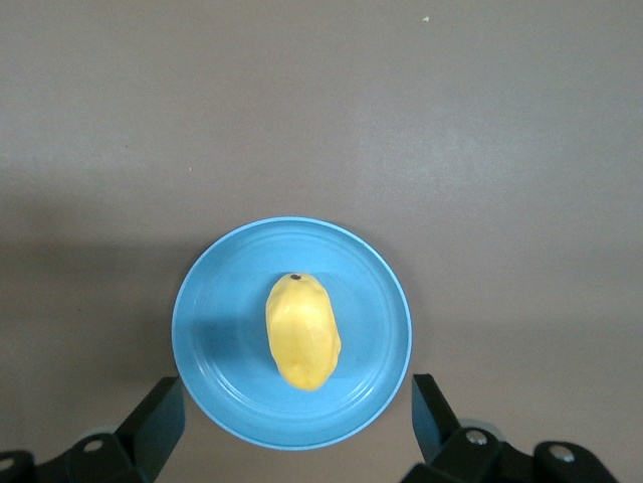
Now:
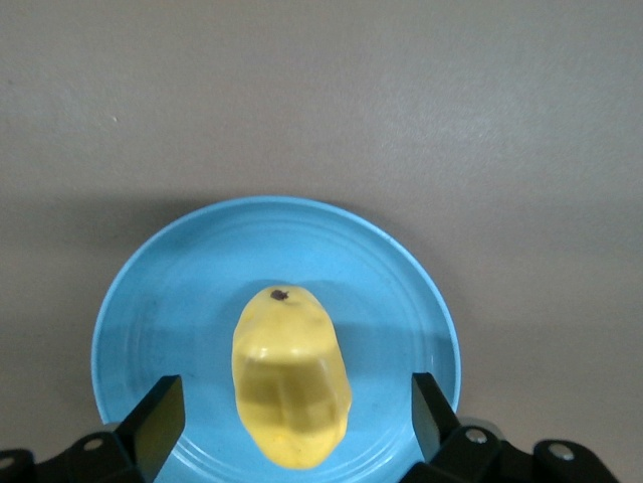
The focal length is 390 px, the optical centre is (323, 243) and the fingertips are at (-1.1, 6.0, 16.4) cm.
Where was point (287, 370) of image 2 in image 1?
[301, 319]
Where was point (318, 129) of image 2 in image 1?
[319, 175]
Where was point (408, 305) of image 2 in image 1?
[378, 288]
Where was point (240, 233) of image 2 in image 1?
[269, 242]
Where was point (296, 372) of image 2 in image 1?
[307, 321]
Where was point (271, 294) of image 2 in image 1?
[290, 276]
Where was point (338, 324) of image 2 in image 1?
[332, 300]
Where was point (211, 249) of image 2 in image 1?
[249, 252]
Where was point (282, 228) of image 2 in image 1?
[296, 238]
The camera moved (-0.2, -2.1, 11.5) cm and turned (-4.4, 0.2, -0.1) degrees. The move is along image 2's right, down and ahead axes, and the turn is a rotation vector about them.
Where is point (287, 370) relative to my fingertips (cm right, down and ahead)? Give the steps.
Match in image 1: (301, 319)
Lens distortion: small
With the camera's turn undone = (301, 319) rotated by (4.4, -0.2, 0.1) degrees = (300, 288)
Parallax in y = 288 - 370 = -82 px
Pixels from centre = 288 - 243 = 45 px
Depth = (focal length * move down - pixels from centre * move ahead) / parallax = (390 * (-2.1) - 45 * 11.5) / (-82) = (-819 - 517.5) / (-82) = -1336.5 / (-82) = 16.3 cm
Right of the camera = (x - centre x) * depth / focal length = (287 - 323) * 16.3 / 390 = -1.5 cm
Down from the camera = (y - centre y) * depth / focal length = (370 - 243) * 16.3 / 390 = 5.3 cm
Offset = (right, down, depth) - fingertips = (-1.5, 5.3, 16.3) - (-1.1, 6.0, 16.4) = (-0.4, -0.7, -0.1) cm
Would the fingertips close on that exact spot? yes
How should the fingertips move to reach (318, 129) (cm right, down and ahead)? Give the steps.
Match in image 1: (319, 175)
Lens distortion: small
With the camera's turn undone = (319, 175) rotated by (4.4, -0.2, 0.1) degrees = (318, 144)
Parallax in y = 144 - 129 = 15 px
Pixels from centre = 144 - 243 = -99 px
Depth = (focal length * move down - pixels from centre * move ahead) / parallax = (390 * (-2.1) - (-99) * 11.5) / 15 = (-819 - (-1138.5)) / 15 = 319.5 / 15 = 21.3 cm
Right of the camera = (x - centre x) * depth / focal length = (318 - 323) * 21.3 / 390 = -0.3 cm
Down from the camera = (y - centre y) * depth / focal length = (129 - 243) * 21.3 / 390 = -6.2 cm
Offset = (right, down, depth) - fingertips = (-0.3, -6.2, 21.3) - (-1.1, 6.0, 16.4) = (0.8, -12.2, 4.9) cm
Would the fingertips close on that exact spot? no
